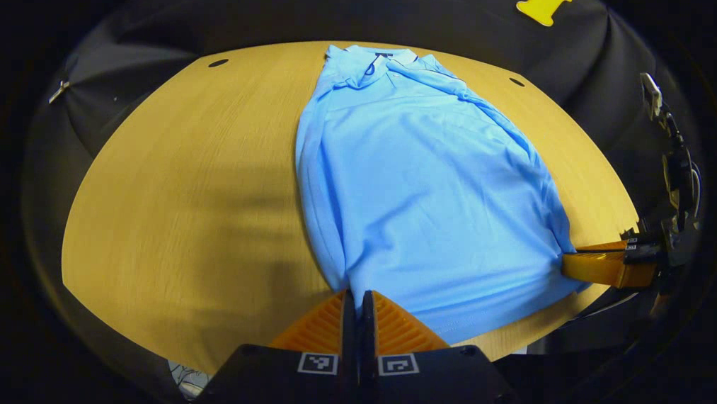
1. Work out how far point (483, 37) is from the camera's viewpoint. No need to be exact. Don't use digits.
four hundred eighteen millimetres
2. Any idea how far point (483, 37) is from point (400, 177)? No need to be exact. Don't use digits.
six hundred fifty-one millimetres
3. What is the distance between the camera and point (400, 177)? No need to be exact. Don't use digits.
two hundred millimetres
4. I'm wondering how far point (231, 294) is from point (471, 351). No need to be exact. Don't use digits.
one hundred forty-nine millimetres
